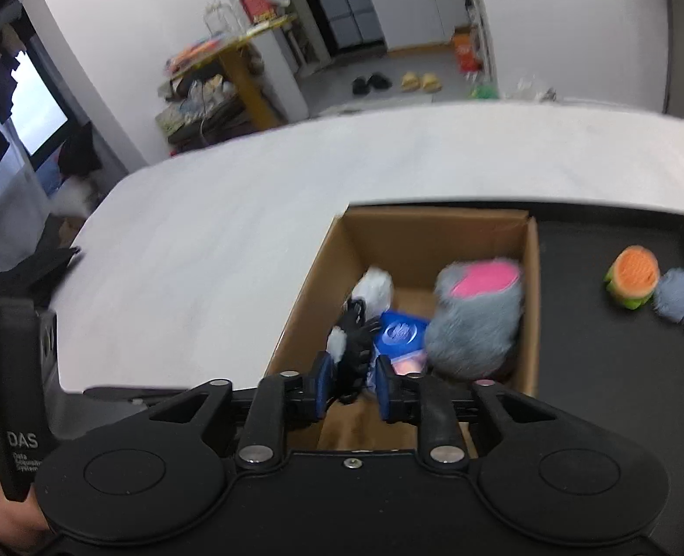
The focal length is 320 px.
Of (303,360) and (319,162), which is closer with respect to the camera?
(303,360)

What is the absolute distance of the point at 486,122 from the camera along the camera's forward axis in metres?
0.48

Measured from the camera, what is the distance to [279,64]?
155.5 cm

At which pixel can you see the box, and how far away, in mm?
(431, 230), 246 mm

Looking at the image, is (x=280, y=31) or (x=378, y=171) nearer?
(x=378, y=171)

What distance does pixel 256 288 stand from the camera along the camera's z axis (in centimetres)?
41.3

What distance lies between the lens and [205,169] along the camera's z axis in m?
0.77

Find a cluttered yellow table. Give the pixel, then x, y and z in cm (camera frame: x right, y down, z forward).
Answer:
(235, 79), at (-41.4, -76.7, 104.1)

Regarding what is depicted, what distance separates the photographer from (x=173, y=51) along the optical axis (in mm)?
1231

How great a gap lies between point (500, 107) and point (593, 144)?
197 mm

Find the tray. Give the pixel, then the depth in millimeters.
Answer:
[606,343], 212 millimeters

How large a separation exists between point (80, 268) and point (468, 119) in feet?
3.58

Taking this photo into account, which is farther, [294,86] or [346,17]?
[346,17]

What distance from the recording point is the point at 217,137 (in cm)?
135.9

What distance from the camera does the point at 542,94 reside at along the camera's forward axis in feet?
3.59

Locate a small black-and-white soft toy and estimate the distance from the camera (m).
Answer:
(351, 339), 0.130 m

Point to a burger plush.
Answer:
(634, 276)

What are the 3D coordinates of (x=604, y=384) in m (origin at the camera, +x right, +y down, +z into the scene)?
(0.216, 0.087, 0.193)

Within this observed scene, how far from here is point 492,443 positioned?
0.06 meters

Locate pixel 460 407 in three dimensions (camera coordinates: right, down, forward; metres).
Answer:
(0.033, 0.036, 0.081)

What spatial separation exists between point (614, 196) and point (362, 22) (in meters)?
3.15

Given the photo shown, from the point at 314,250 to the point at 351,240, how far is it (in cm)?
14.4
